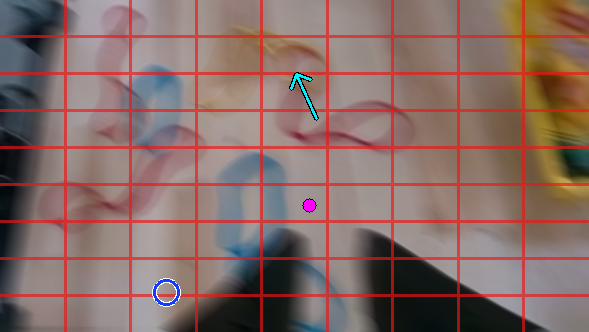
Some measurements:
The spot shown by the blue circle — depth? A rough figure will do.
286 millimetres

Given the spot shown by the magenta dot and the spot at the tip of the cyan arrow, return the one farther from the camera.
the spot at the tip of the cyan arrow

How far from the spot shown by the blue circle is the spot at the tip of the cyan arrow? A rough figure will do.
184 millimetres

